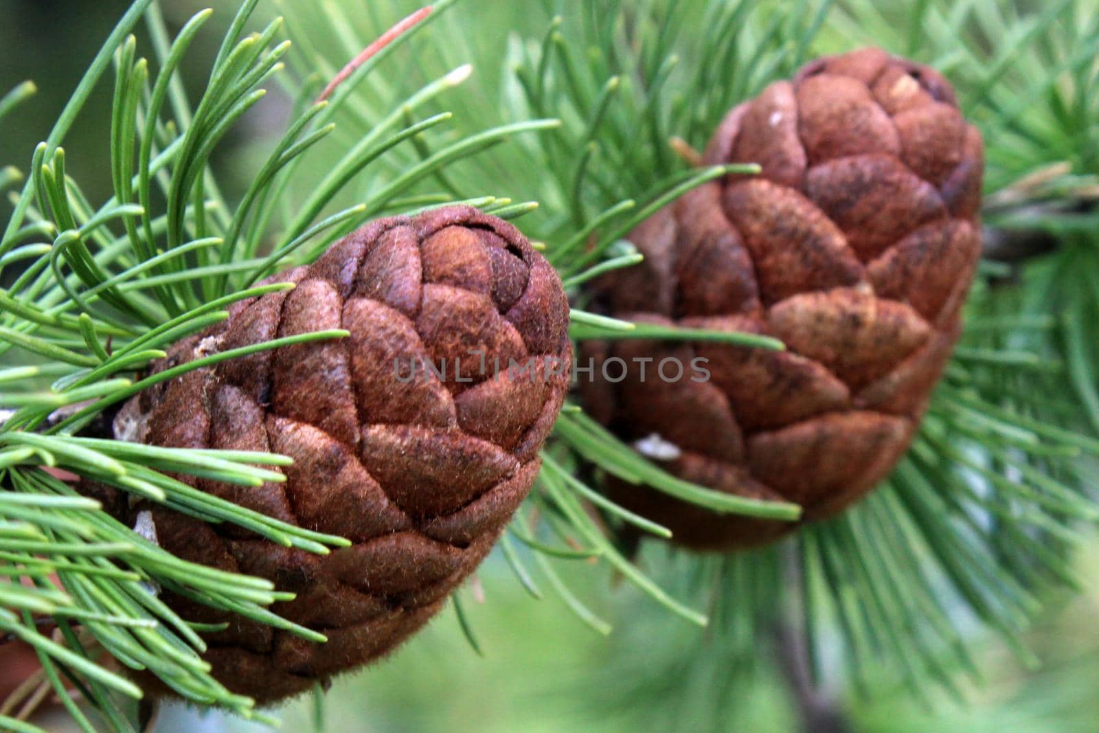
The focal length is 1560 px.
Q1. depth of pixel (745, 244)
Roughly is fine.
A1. 88 millimetres

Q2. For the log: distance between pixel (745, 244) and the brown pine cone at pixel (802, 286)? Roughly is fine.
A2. 4 millimetres

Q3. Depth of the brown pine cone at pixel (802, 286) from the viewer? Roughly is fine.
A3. 87 millimetres

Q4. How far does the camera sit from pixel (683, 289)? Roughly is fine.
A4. 89 millimetres

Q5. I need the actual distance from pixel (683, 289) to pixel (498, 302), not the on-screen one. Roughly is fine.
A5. 22 millimetres

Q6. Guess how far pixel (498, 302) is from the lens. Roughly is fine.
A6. 70 millimetres

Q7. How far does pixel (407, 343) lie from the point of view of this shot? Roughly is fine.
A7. 69 millimetres

